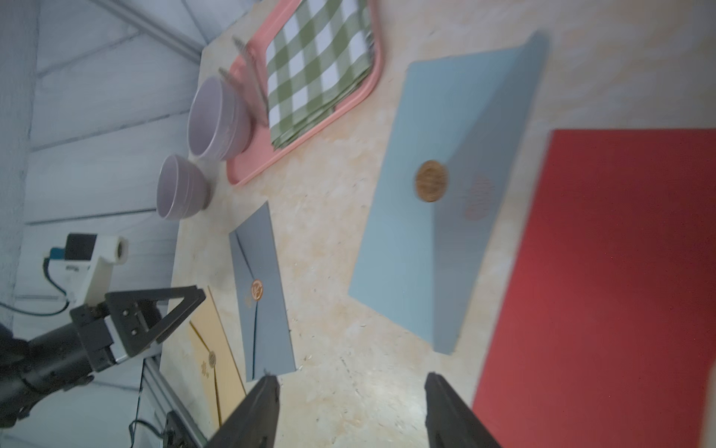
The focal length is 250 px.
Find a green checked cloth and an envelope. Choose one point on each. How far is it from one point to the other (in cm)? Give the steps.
Green checked cloth: at (319, 52), depth ≈ 29.9 cm
Envelope: at (466, 100), depth ≈ 20.4 cm
Offset in the image plane ≈ 16.7 cm
Depth offset = 29.9 - 20.4 = 9.5 cm
Straight-line distance = √(offset in the image plane² + depth offset²) = √(16.7² + 9.5²) = 19.2 cm
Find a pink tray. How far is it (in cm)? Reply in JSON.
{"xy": [244, 167], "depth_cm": 40.5}
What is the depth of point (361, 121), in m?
0.269
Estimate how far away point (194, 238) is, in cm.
51.4
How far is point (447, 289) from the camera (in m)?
0.201
